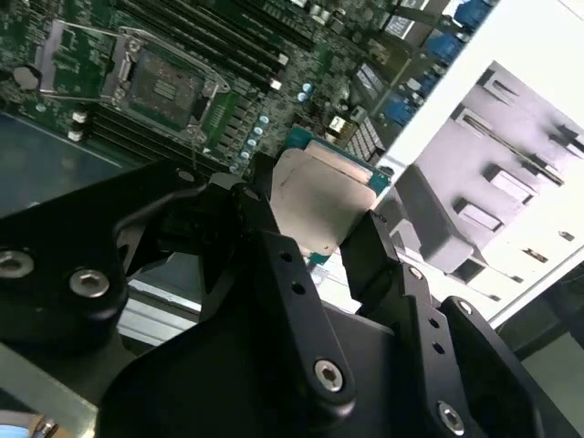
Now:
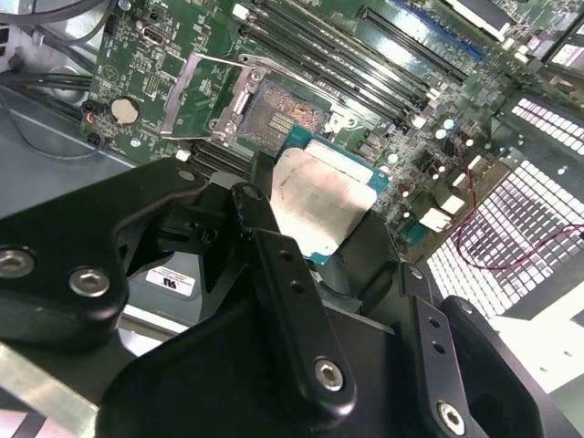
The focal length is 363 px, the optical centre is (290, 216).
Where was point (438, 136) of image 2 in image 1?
[300, 99]
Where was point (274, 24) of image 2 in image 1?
[145, 1]
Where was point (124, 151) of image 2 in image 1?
[33, 116]
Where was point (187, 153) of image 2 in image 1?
[82, 116]
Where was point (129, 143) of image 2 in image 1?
[35, 108]
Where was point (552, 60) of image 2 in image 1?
[385, 30]
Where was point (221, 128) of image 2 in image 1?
[109, 92]
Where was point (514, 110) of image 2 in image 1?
[358, 74]
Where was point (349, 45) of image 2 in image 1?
[210, 17]
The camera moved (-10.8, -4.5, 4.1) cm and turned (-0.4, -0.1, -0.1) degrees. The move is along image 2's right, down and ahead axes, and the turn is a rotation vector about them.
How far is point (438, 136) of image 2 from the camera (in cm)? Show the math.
Same point in image 1: (300, 99)
Lens distortion: small
Corrected for the turn = (300, 99) rotated by (0.4, 0.1, 0.1) degrees = (301, 96)
Shift in x = 301 - 438 = -137 px
Pixels from centre = 301 - 290 = 11 px
Depth = (focal length * move right - pixels from centre * move ahead) / shift = (363 * (-10.8) - 11 * 4.1) / (-137) = (-3920.4 - 45.1) / (-137) = -3965.5 / (-137) = 28.9 cm
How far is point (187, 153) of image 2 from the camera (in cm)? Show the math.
Same point in image 1: (82, 116)
Lens distortion: small
Corrected for the turn = (82, 116) rotated by (0.4, 0.1, 0.1) degrees = (83, 113)
Shift in x = 83 - 187 = -104 px
Pixels from centre = 83 - 290 = -207 px
Depth = (focal length * move right - pixels from centre * move ahead) / shift = (363 * (-10.8) - (-207) * 4.1) / (-104) = (-3920.4 - (-848.7)) / (-104) = -3071.7 / (-104) = 29.5 cm
